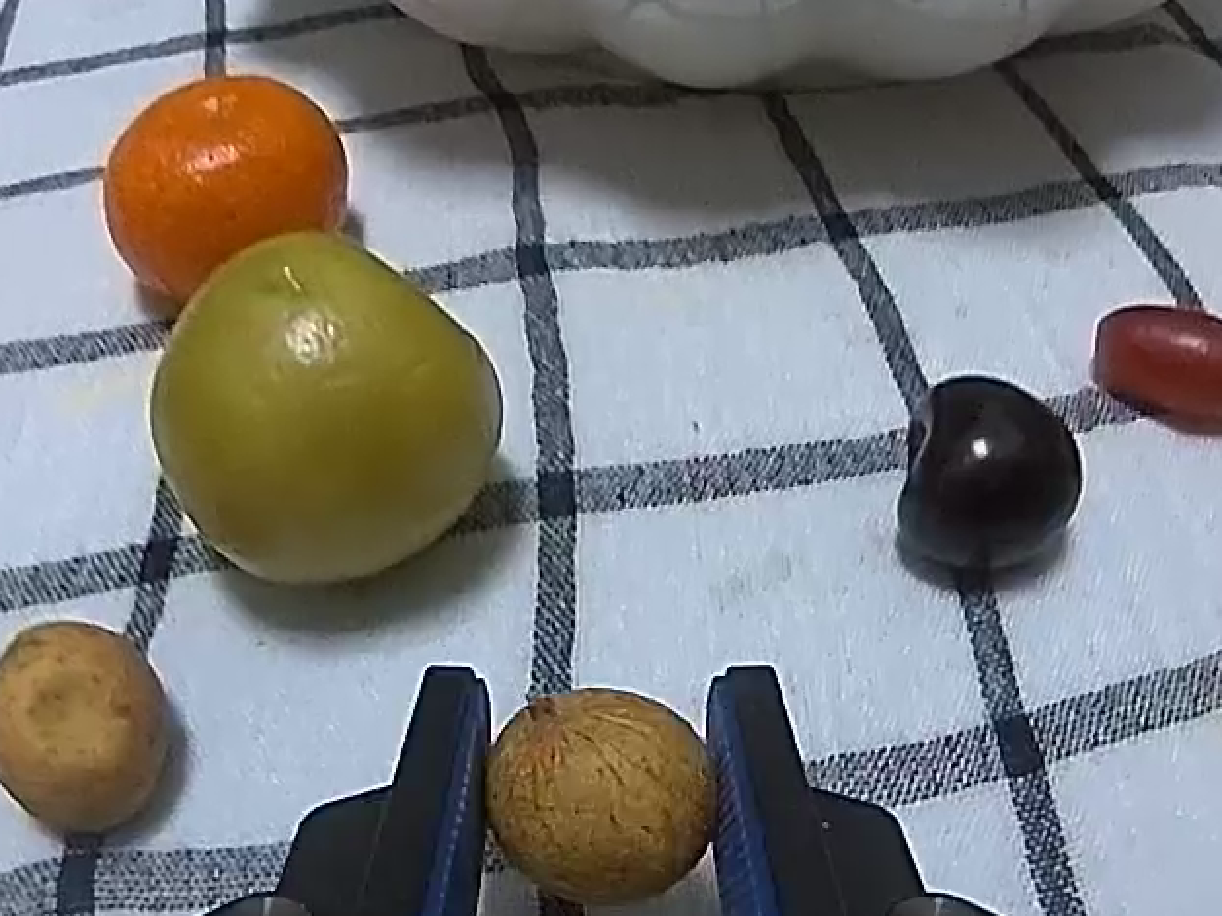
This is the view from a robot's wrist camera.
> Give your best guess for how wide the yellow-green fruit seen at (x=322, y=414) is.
45 millimeters
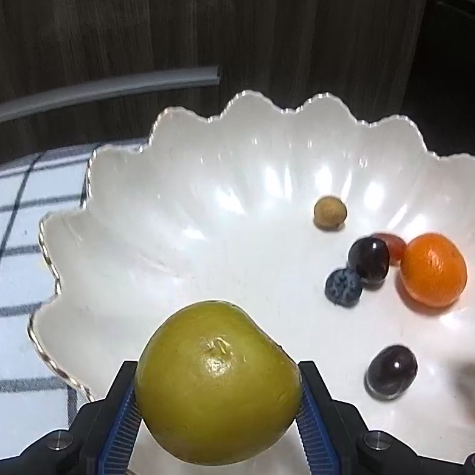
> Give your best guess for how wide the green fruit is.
43 millimeters
